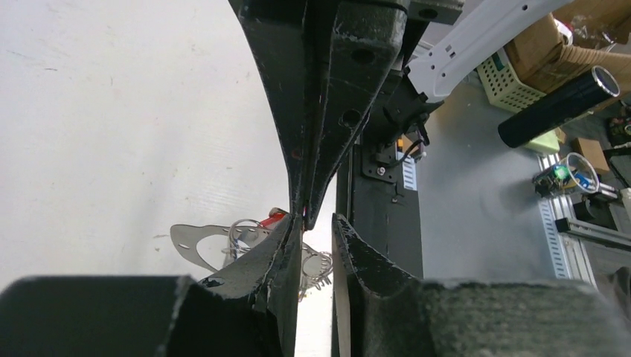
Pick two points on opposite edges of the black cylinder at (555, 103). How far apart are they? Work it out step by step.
True size ~ 6.8 cm
Edge pixels: (550, 93), (565, 122)
Apparent size = sqrt((565 - 550)**2 + (122 - 93)**2) = 33 px
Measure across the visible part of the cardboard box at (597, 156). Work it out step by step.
True size ~ 36.9 cm
Edge pixels: (578, 138), (609, 168)
Apparent size = sqrt((609 - 578)**2 + (168 - 138)**2) = 43 px
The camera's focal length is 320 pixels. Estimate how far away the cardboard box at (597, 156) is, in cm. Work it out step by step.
Distance = focal length * true size / apparent size = 320 * 36.9 / 43 = 274.6 cm
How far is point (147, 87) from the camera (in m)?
0.459
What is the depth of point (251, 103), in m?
0.516
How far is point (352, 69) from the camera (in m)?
0.117
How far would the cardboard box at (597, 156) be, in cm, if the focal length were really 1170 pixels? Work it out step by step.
Distance = focal length * true size / apparent size = 1170 * 36.9 / 43 = 1004.0 cm
